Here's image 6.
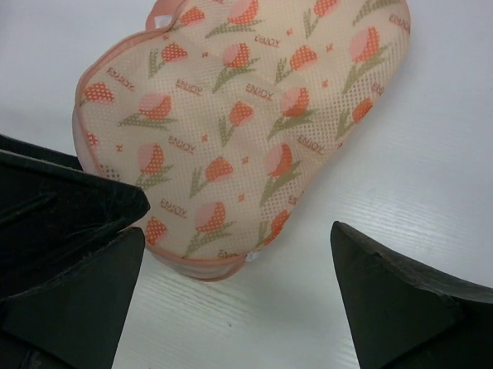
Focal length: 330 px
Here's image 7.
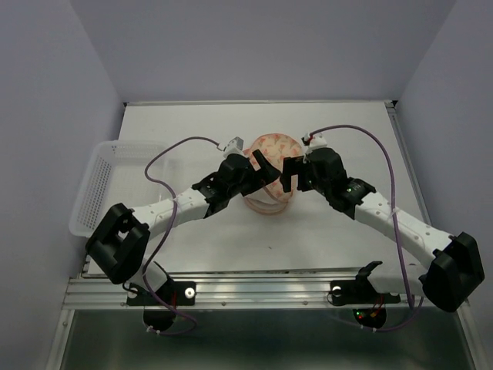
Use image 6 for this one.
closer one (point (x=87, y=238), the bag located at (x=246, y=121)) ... Point (x=87, y=238).
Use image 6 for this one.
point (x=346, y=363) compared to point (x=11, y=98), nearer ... Point (x=346, y=363).
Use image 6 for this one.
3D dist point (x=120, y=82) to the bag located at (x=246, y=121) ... 10.3 cm.
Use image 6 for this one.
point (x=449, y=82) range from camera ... 29.4 cm.
